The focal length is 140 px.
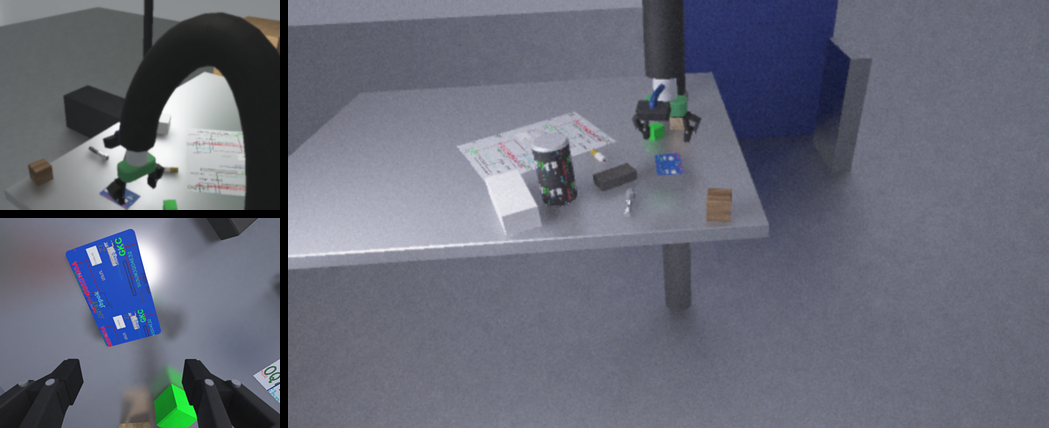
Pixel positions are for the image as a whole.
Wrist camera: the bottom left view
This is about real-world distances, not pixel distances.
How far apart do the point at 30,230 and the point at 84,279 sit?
0.155 feet

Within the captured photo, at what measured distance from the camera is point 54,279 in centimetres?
11.4

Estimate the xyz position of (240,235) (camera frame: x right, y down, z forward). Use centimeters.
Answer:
(7.2, -6.2, 10.2)

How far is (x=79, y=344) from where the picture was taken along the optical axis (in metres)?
0.14

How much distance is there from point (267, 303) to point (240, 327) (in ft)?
0.09

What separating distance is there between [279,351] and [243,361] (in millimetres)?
34

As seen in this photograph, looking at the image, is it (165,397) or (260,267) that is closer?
(260,267)

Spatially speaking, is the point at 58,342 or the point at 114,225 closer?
the point at 114,225

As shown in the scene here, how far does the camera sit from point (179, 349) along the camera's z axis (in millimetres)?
139

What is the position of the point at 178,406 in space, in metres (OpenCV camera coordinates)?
(0.036, 0.077, 0.131)

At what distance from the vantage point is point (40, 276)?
113 mm

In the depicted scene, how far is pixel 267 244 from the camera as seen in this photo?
0.10 m

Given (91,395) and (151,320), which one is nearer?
(151,320)

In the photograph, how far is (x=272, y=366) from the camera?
14.7cm

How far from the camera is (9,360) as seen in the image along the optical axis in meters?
0.14

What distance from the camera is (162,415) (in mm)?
141

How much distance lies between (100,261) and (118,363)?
9.6cm

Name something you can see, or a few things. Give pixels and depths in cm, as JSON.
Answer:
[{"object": "block", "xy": [174, 409], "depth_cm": 13.2}, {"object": "card", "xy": [115, 287], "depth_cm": 11.6}]
